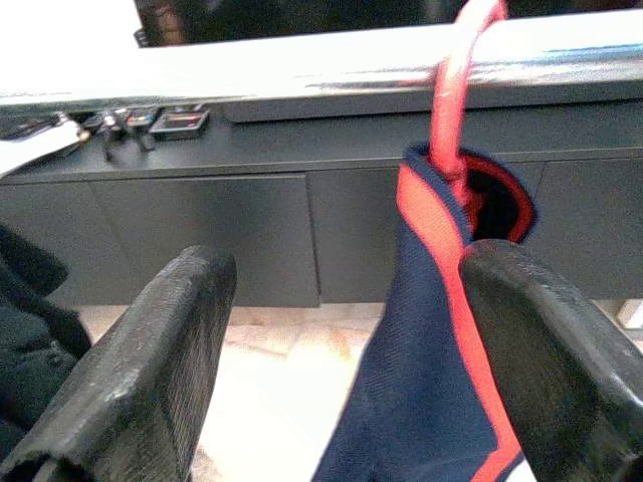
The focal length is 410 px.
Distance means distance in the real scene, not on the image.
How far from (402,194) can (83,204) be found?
729 millimetres

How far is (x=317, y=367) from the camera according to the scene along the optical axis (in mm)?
969

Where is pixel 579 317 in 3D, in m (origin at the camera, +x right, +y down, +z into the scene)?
(0.040, 0.013, 0.064)

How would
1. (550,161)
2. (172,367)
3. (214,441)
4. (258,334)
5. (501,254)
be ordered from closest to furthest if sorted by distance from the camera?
(172,367), (501,254), (550,161), (214,441), (258,334)

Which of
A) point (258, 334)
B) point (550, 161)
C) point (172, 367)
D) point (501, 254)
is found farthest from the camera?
point (258, 334)

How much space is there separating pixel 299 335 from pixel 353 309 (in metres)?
0.163

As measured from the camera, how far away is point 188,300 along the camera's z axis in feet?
0.229

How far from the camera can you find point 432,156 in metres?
0.127

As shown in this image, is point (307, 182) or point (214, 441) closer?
point (307, 182)

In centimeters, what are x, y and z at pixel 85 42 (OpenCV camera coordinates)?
(-54.2, -43.9, 90.8)

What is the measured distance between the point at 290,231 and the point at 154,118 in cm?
37.2

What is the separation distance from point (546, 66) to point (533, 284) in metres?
0.078

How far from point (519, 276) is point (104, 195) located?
2.449 ft

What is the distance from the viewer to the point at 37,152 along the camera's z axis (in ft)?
2.302

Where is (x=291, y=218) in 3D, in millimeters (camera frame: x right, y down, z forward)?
(-57, -32, 683)

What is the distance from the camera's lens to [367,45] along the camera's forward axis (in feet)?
0.383

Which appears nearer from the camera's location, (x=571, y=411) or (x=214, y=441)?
(x=571, y=411)

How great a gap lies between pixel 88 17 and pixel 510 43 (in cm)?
104.6

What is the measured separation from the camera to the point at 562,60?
0.379ft

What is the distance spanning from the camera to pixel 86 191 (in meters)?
0.688

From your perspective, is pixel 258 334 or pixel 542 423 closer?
pixel 542 423

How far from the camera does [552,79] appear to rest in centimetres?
12.2

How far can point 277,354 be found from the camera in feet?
3.277
